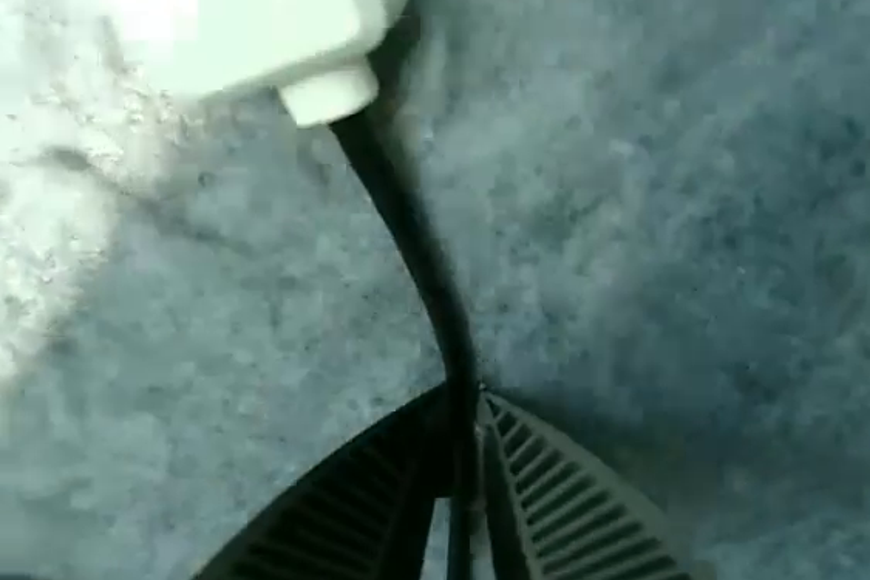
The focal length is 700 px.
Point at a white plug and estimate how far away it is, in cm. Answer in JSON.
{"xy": [227, 19], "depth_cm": 8.1}
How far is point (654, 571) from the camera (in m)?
0.09
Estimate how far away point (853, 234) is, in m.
0.10
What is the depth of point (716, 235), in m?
0.10
